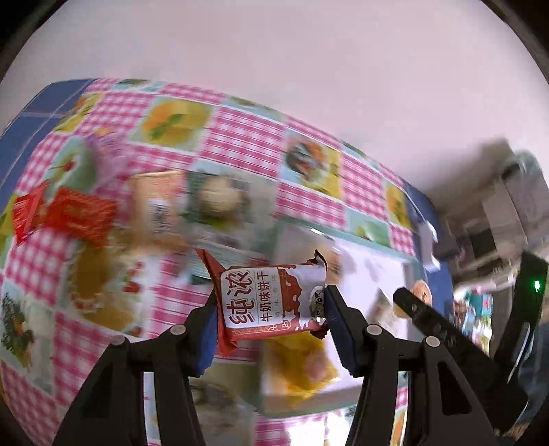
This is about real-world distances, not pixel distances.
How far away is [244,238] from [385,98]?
36.9 cm

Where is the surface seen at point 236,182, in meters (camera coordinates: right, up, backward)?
(-0.046, 0.066, -0.253)

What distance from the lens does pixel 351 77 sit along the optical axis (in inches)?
10.89

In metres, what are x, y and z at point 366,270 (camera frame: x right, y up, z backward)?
(0.144, -0.054, -0.304)

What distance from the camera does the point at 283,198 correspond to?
0.971 feet

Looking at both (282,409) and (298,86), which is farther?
(298,86)

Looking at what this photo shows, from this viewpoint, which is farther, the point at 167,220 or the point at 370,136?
the point at 370,136

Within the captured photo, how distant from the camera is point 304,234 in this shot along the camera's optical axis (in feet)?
0.832

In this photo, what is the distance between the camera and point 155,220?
0.181m

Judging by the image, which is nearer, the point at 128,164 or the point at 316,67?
the point at 128,164

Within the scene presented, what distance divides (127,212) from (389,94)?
18.45 inches

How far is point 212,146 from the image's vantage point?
0.281 meters

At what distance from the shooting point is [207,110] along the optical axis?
296 mm

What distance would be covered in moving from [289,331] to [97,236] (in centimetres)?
21.6

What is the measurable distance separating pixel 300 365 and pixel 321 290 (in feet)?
0.372

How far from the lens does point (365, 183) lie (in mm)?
390

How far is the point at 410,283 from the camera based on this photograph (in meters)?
0.330

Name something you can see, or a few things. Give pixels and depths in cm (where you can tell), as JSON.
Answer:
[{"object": "tan wrapped bun packet", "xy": [158, 205], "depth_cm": 18.6}, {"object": "clear green-edged bun packet", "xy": [215, 202]}]
